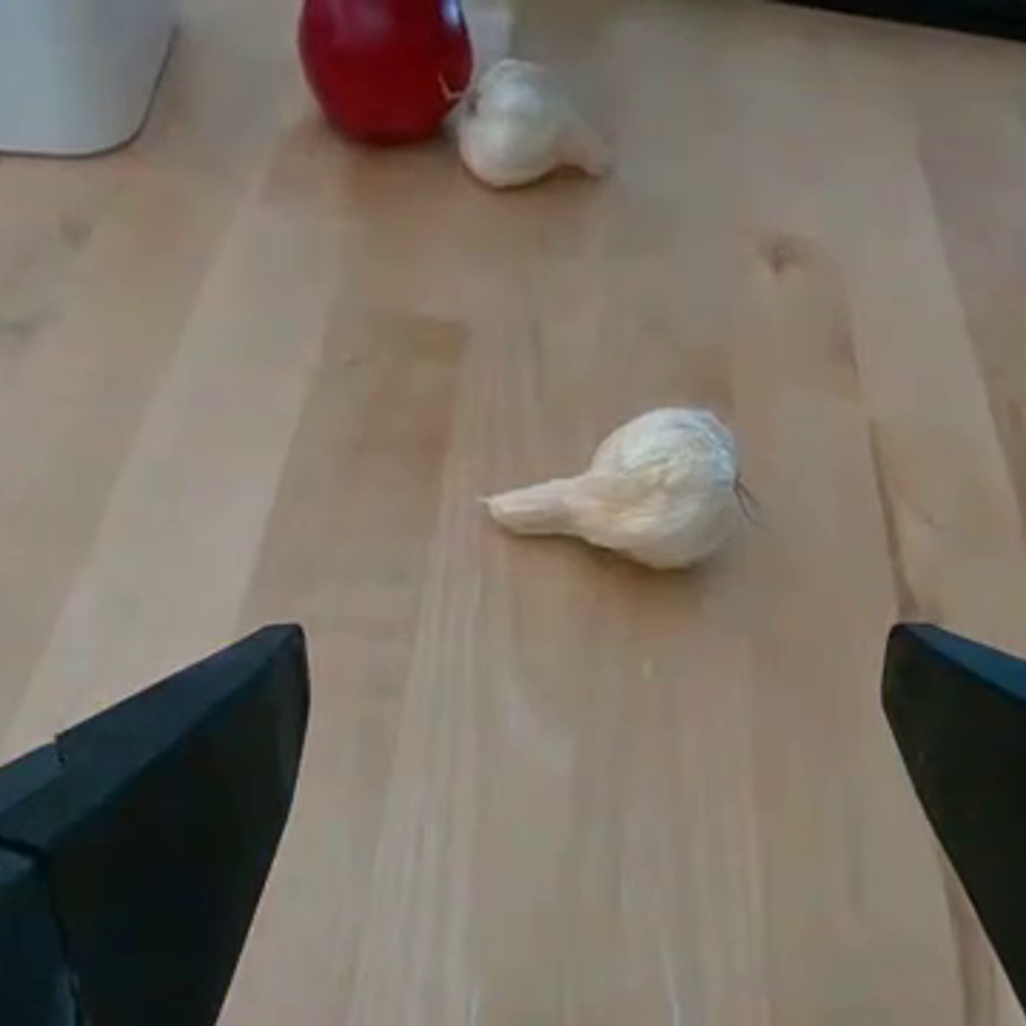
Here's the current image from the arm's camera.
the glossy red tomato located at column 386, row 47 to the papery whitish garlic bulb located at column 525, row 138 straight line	6.3 centimetres
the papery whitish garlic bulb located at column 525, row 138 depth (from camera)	35.2 centimetres
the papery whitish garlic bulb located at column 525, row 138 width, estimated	4.8 centimetres
